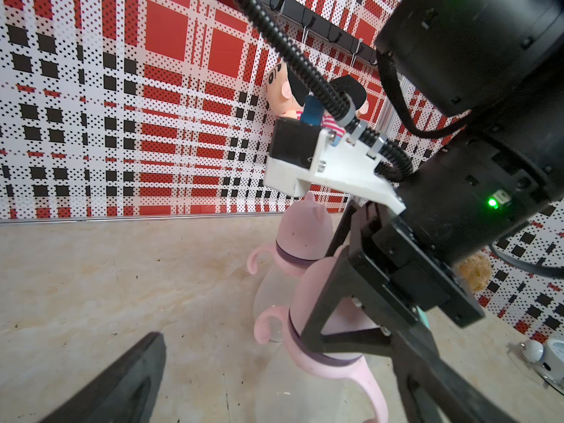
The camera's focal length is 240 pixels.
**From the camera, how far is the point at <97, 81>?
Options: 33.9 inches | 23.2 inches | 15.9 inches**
15.9 inches

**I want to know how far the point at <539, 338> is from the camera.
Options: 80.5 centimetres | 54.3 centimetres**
54.3 centimetres

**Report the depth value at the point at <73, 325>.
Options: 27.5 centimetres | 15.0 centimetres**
27.5 centimetres

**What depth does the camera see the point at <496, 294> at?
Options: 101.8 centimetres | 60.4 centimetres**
60.4 centimetres

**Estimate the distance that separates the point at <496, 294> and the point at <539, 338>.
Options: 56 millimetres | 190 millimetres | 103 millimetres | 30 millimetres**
103 millimetres

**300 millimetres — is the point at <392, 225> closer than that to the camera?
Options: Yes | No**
Yes

